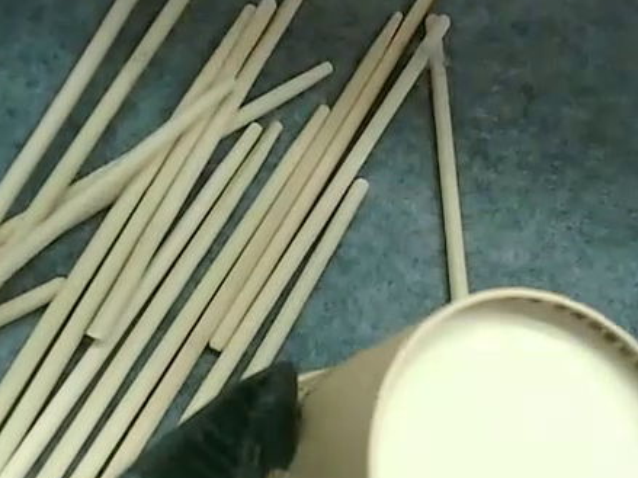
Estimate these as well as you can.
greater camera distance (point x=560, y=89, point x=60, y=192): point x=560, y=89
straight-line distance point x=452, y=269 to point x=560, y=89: 8 centimetres
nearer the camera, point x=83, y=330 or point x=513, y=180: point x=83, y=330
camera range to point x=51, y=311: 19 centimetres
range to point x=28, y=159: 20 centimetres
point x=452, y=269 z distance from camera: 21 centimetres
